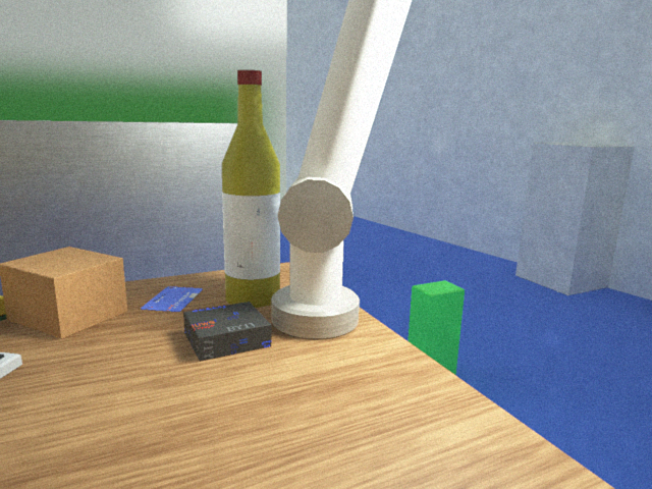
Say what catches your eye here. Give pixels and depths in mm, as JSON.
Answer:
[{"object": "card", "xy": [172, 299], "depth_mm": 664}, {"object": "box", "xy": [226, 330], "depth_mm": 510}, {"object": "bottle", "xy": [251, 202], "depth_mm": 605}]

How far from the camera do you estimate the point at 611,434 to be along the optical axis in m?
1.595

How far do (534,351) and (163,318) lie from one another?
1.954 meters

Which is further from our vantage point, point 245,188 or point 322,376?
point 245,188

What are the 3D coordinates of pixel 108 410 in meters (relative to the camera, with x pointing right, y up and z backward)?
(-0.188, -0.143, -0.416)

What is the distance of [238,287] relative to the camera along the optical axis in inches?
25.08

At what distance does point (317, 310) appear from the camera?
1.806ft

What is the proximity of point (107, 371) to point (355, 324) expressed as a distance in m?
0.272

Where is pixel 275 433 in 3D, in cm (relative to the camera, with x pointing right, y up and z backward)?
(-4.1, -15.3, -39.1)

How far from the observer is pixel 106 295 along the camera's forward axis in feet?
1.928

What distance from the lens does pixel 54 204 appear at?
0.966 metres

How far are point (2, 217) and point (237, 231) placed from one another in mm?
603

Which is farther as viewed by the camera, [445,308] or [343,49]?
[445,308]

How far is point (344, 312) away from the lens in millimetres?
556

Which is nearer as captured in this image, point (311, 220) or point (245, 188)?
point (311, 220)

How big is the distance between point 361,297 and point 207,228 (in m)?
1.721

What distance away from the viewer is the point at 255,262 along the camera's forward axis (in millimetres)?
626

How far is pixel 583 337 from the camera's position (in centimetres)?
230.3
